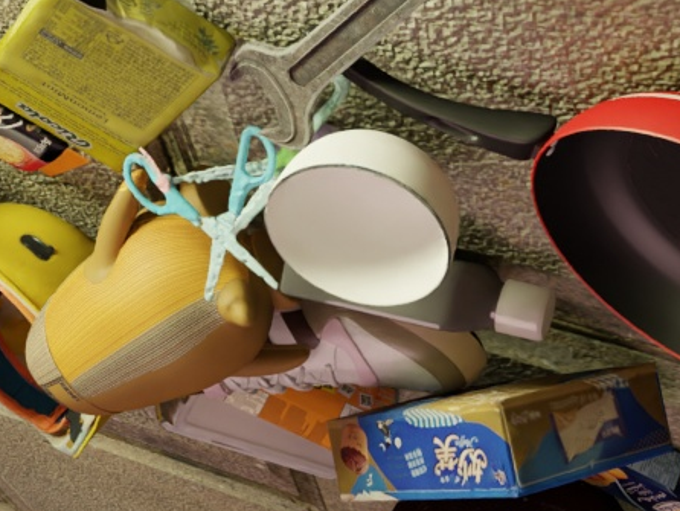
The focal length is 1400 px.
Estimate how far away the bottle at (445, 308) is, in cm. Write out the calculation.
Endpoints: (282, 275), (554, 305)
True size ~ 18.7 cm
Size in the image = sqrt((554 - 282)**2 + (305 - 275)**2) = 274 px
Distance = focal length * true size / size in the image = 1400 * 18.7 / 274 = 95.5 cm
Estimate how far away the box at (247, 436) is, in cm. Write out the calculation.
Endpoints: (160, 409), (334, 464)
True size ~ 17.4 cm
Size in the image = sqrt((334 - 160)**2 + (464 - 409)**2) = 182 px
Distance = focal length * true size / size in the image = 1400 * 17.4 / 182 = 133.8 cm
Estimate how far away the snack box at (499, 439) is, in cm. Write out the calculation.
Endpoints: (335, 469), (666, 415)
True size ~ 25.0 cm
Size in the image = sqrt((666 - 335)**2 + (469 - 415)**2) = 335 px
Distance = focal length * true size / size in the image = 1400 * 25.0 / 335 = 104.5 cm
